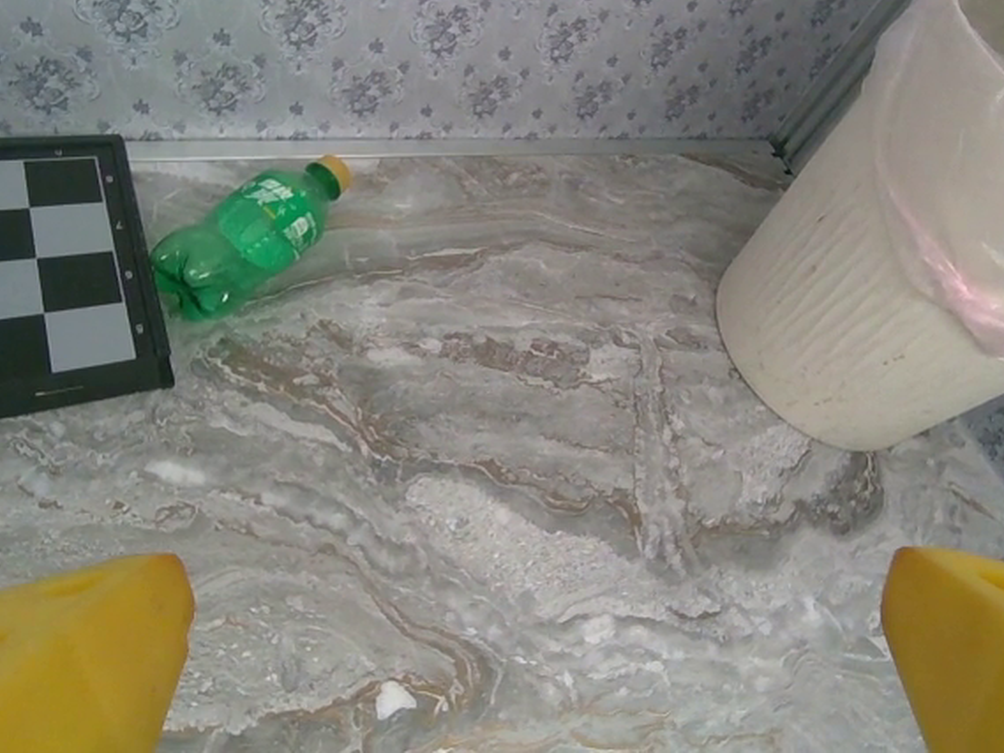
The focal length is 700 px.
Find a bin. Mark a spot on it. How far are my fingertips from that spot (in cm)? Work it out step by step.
Where the fingertips would meet: at (533, 591), depth: about 9.3 cm
Bin: at (886, 277), depth: about 45.5 cm
Forward = object depth - fingertip depth = 45.5 - 9.3 = 36.2 cm
Right of the fingertips: about 23.9 cm
Down from the fingertips: about -7.0 cm
Total distance = sqrt(forward^2 + right^2 + down^2) = sqrt(36.2^2 + 23.9^2 + (-7.0)^2) = 43.9 cm
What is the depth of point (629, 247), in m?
0.645
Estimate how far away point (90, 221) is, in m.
0.429
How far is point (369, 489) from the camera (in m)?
0.437
